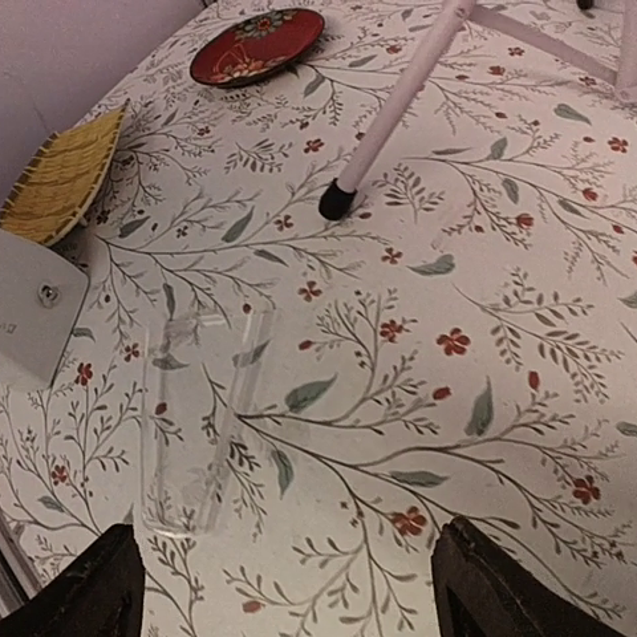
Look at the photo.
In this image, how far are the gripper's fingertips from the tripod feet seen at [335, 206] (cm)? Return JSON.

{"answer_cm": 22.7}

